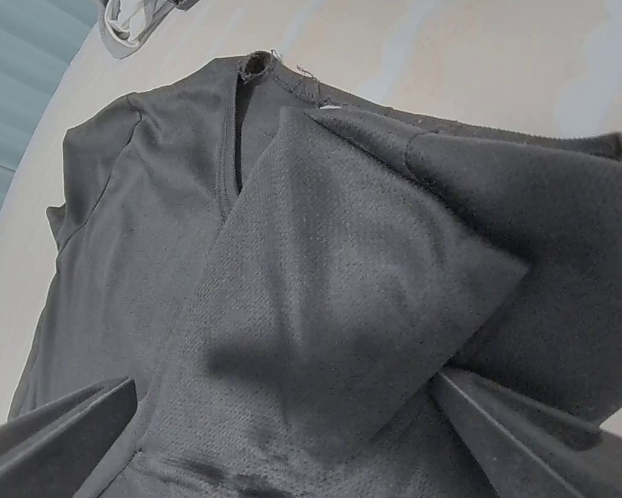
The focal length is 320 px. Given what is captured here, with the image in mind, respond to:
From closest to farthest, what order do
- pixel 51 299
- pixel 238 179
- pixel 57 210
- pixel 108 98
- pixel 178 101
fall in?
pixel 238 179
pixel 178 101
pixel 51 299
pixel 57 210
pixel 108 98

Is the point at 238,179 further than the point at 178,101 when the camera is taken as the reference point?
No

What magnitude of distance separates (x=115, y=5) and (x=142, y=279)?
0.37 m

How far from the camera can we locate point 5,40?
0.77 meters

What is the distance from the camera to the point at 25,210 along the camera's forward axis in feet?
1.71

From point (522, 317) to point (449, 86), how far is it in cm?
8.1

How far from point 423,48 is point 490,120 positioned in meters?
0.04

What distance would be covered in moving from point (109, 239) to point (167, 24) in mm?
265

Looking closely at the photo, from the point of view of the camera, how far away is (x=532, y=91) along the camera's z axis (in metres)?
0.09

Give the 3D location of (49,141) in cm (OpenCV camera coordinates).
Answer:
(-58.5, -23.5, 55.3)

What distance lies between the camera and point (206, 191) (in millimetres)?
156

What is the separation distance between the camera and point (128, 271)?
0.591 ft

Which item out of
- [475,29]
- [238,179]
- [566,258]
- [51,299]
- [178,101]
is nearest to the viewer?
[566,258]

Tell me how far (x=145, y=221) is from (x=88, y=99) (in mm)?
415

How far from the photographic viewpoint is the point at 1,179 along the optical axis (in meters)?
1.10

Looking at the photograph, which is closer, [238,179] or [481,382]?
[481,382]

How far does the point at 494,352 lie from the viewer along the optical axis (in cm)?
8.1

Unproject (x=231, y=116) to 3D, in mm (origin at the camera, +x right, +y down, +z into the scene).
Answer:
(-41, -69, 156)

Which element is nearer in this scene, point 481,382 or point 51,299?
point 481,382

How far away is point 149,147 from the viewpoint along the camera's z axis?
0.20 metres

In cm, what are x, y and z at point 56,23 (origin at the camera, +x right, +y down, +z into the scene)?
(-104.1, -92.6, 88.1)

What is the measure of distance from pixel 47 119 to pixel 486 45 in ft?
3.65

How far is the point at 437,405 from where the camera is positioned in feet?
0.29
